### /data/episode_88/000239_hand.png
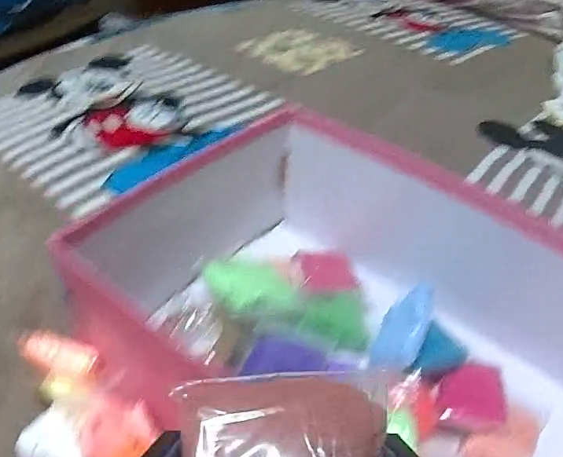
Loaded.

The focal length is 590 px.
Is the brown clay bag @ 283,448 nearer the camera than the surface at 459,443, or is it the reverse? the brown clay bag @ 283,448
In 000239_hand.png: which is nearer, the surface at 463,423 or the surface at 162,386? the surface at 162,386
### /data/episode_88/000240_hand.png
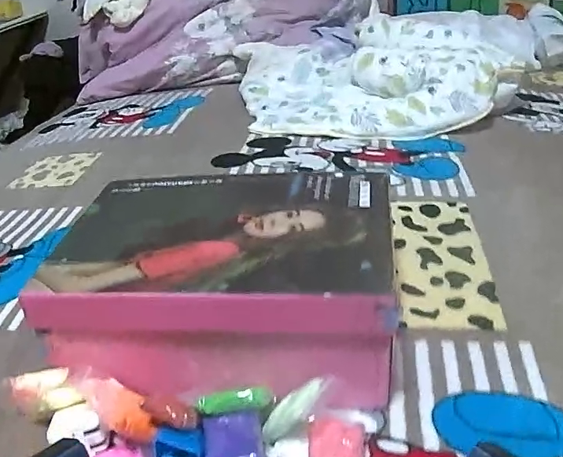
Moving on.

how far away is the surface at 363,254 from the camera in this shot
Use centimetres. 42.4 centimetres
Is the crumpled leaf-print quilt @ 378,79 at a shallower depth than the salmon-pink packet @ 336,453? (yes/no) no
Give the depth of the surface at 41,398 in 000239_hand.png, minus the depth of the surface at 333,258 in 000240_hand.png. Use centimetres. -9.4 centimetres
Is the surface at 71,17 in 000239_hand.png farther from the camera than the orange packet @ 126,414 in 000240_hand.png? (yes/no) yes
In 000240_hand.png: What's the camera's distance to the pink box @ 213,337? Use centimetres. 40.8 centimetres
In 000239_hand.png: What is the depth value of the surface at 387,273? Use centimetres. 41.9 centimetres
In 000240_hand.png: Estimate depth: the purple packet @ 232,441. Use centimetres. 37.5 centimetres
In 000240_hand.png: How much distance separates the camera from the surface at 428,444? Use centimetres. 39.3 centimetres
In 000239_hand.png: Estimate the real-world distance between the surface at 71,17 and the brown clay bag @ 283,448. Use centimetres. 138.6 centimetres
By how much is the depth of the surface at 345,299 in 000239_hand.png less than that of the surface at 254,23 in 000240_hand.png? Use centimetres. 96.1 centimetres
